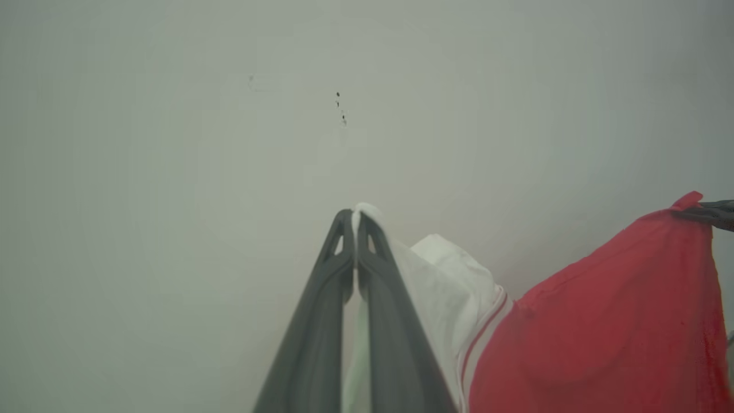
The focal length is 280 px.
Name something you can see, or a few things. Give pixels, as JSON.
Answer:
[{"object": "garment", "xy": [602, 322]}]

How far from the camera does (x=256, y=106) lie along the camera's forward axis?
1.301ft

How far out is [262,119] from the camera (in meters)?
0.40
